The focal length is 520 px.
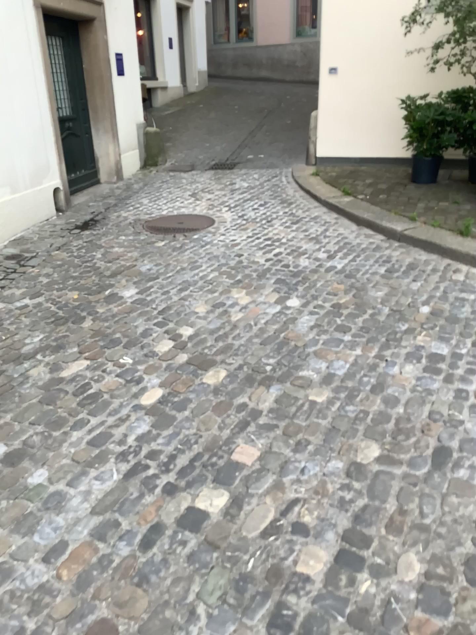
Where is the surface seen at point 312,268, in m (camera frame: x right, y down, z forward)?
(0.57, -0.32, 3.92)

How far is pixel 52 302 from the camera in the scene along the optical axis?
11.6ft

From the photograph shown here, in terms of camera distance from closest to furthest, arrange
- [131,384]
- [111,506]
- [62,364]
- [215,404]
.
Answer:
[111,506] < [215,404] < [131,384] < [62,364]

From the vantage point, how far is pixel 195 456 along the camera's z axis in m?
2.08

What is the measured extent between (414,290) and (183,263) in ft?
5.73

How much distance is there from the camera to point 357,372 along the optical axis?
261 centimetres

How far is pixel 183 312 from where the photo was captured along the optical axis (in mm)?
3287

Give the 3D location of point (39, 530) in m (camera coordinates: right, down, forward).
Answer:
(-0.67, 0.75, 1.77)

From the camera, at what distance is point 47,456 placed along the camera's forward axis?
212cm

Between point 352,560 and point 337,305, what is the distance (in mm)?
1908

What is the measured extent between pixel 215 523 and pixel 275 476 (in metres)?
0.31

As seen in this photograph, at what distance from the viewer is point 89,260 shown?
429cm

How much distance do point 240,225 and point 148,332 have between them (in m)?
2.12

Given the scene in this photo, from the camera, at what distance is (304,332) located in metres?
3.01

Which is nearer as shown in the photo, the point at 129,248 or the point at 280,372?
the point at 280,372

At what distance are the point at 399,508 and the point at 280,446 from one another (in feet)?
1.70

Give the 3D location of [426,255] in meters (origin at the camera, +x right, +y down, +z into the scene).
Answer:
(1.52, -0.44, 4.15)

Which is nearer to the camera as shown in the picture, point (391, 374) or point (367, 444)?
point (367, 444)

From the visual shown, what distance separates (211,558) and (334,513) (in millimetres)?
454

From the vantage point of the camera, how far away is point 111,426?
2.27m

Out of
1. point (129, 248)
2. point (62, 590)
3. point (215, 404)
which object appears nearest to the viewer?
point (62, 590)

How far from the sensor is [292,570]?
5.26 ft
